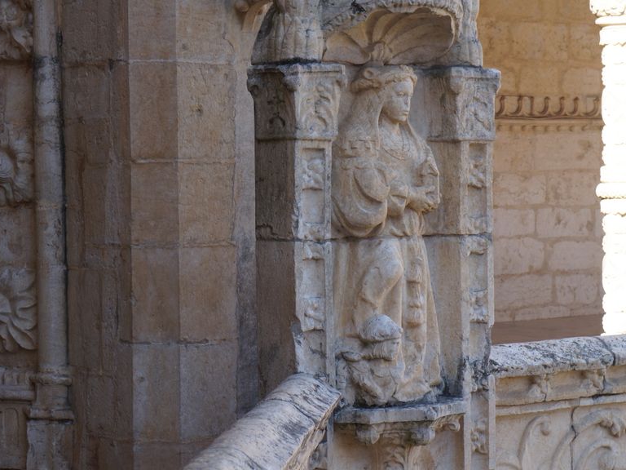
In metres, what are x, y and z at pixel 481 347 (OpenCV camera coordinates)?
(0.55, 0.37, 4.64)

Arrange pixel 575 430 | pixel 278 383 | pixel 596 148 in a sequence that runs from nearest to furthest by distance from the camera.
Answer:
pixel 278 383 < pixel 575 430 < pixel 596 148

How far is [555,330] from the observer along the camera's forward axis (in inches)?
367

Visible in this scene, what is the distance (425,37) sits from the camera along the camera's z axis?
4481mm

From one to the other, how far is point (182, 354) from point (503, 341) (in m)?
3.50

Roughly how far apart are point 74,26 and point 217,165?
804 millimetres

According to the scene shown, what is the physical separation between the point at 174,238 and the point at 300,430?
184 cm

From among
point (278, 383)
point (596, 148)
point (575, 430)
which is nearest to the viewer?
point (278, 383)

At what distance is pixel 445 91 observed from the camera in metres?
4.52

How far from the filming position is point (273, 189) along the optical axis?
422 centimetres

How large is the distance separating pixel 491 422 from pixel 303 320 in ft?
2.79

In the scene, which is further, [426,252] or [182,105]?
[182,105]

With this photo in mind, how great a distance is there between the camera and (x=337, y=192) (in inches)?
169

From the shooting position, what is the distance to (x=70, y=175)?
564 centimetres

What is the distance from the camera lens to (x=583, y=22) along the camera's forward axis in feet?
34.0

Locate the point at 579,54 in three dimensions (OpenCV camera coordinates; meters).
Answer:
(1.96, -1.33, 10.34)

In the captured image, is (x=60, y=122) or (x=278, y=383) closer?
(x=278, y=383)

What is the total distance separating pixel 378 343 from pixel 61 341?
1857 millimetres

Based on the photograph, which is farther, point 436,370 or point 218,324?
point 218,324

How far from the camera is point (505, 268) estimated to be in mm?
10027

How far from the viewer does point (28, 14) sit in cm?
568

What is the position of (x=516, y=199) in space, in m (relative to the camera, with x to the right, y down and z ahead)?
(1.46, -0.25, 10.11)

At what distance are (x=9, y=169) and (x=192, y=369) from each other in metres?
1.13
